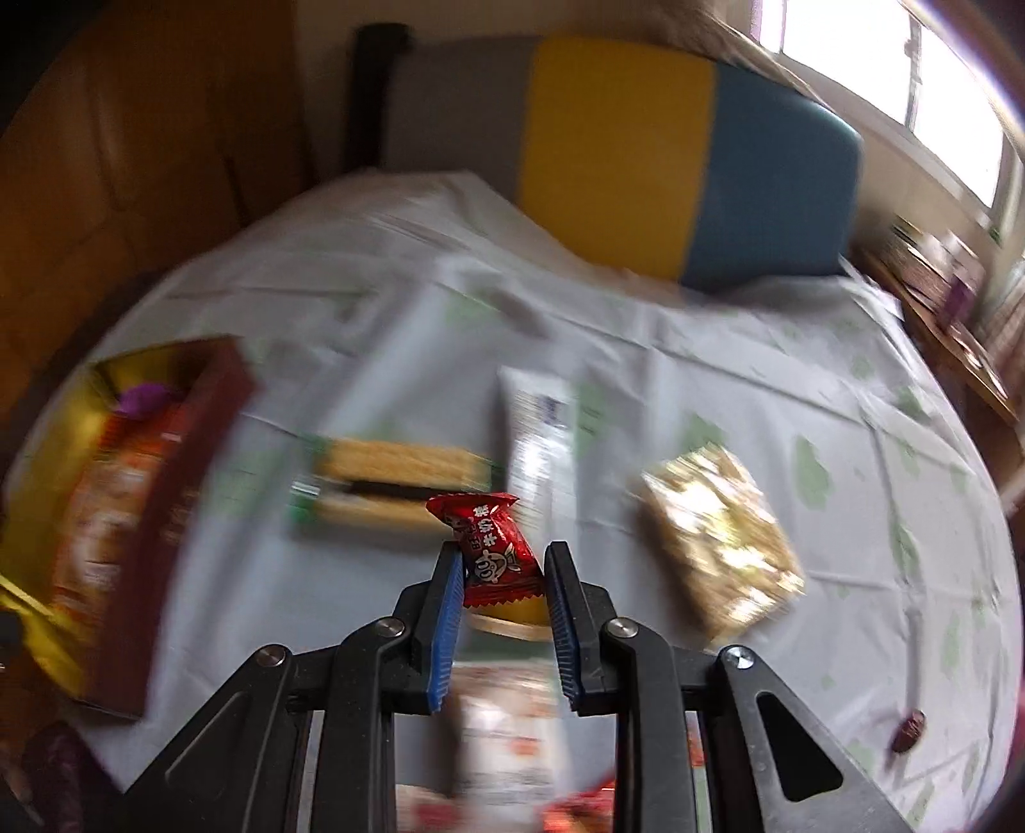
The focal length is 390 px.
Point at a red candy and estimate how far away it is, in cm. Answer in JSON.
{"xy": [503, 571], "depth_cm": 11.0}
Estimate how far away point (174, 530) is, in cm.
17.4
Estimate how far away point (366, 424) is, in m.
0.238
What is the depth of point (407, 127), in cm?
67.3
